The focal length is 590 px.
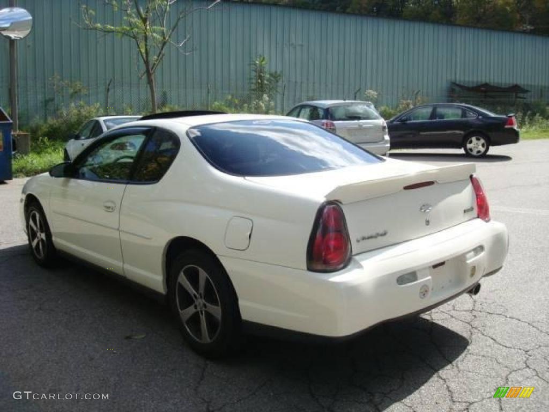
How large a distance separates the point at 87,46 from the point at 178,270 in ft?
70.3

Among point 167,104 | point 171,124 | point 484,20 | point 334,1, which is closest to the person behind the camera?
point 171,124

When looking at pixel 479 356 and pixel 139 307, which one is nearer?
pixel 479 356

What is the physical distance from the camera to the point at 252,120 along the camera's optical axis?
4473mm

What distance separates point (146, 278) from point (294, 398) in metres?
1.46

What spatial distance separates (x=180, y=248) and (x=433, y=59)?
103ft

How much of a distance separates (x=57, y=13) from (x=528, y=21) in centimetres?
4440

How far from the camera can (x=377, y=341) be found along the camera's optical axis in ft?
12.7

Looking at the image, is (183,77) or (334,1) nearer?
(183,77)

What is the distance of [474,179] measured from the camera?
415 centimetres

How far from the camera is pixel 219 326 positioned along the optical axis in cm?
350

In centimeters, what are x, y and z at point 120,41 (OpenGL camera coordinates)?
(-620, 663, -2366)

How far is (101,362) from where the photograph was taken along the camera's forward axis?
3604mm

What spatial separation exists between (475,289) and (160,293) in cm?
210

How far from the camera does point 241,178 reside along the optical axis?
3561 mm

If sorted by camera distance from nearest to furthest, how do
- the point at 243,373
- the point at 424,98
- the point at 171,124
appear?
the point at 243,373, the point at 171,124, the point at 424,98

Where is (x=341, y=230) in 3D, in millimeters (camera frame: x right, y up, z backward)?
(353, -129, -3115)

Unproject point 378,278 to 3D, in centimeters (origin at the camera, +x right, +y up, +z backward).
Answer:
(55, -38, -309)

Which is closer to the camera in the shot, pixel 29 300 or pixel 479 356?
pixel 479 356

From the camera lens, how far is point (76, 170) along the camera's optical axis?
5.06 meters

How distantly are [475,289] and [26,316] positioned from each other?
10.6 feet

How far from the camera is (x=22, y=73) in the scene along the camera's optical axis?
71.3 ft

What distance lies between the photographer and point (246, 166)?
3.79m
